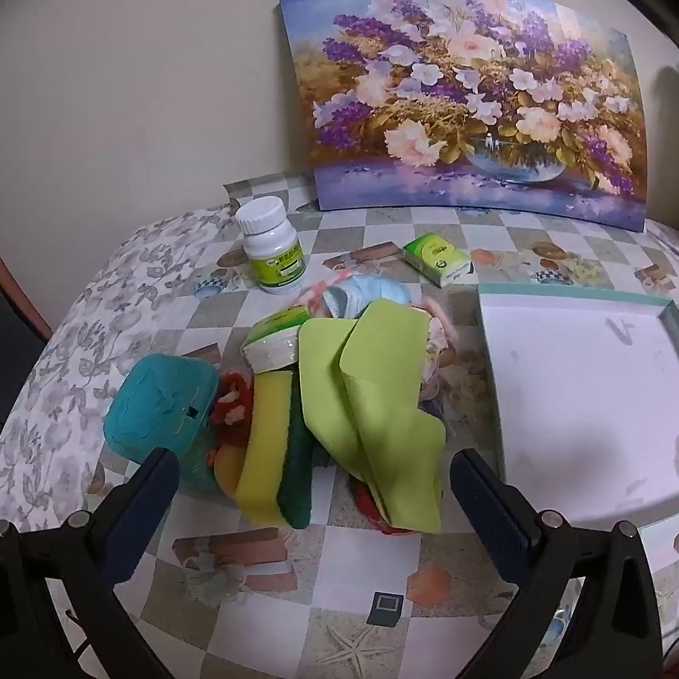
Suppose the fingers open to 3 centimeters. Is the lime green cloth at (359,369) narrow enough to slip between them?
no

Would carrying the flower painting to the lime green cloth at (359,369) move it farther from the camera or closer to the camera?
closer

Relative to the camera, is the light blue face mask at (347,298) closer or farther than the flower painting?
closer

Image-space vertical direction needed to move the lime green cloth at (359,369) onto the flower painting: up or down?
up

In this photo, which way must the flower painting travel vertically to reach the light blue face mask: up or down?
down

